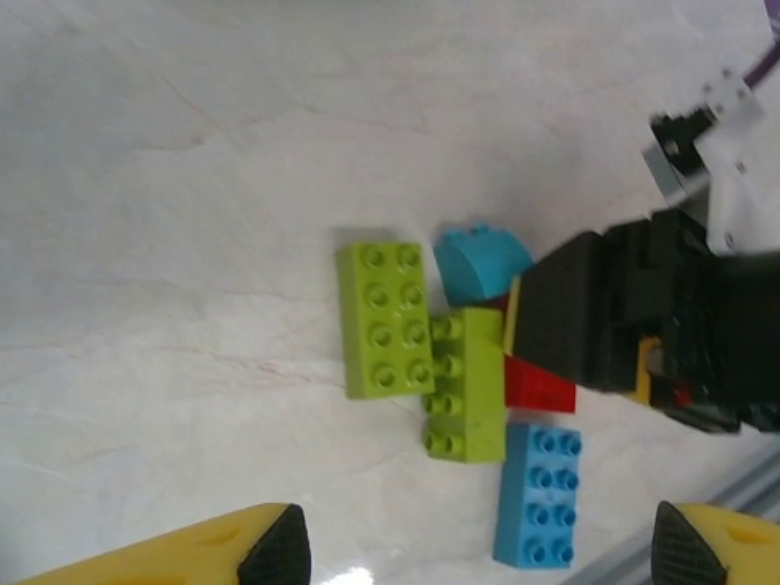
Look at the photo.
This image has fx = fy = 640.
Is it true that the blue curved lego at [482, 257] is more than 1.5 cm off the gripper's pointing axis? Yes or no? Yes
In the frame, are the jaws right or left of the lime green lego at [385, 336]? Right
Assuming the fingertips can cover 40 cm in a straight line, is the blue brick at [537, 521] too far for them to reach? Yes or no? No
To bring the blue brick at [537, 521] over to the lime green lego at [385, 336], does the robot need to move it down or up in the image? Up
